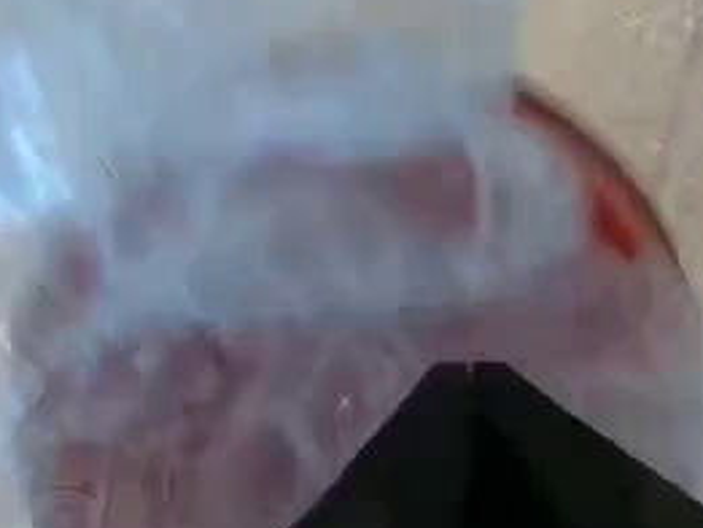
The difference in camera distance, the surface at (x=513, y=20) minus the surface at (x=553, y=429), is 0.137 m.
Of the surface at (x=529, y=421) and the surface at (x=502, y=12), nearest the camera position is the surface at (x=529, y=421).
The surface at (x=416, y=9) sits 0.225 m from the camera.
In this photo, of the surface at (x=453, y=453) and the surface at (x=491, y=52), the more distant one is the surface at (x=491, y=52).
